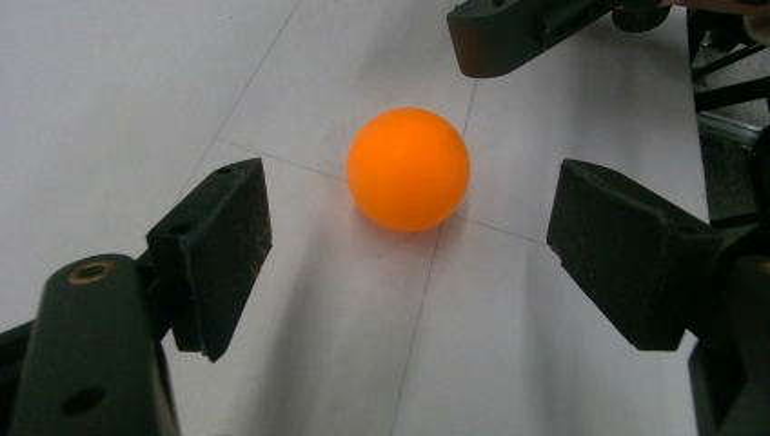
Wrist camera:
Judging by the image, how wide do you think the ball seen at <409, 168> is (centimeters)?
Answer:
3.8 centimeters
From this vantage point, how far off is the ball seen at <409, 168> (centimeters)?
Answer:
11.4 centimeters
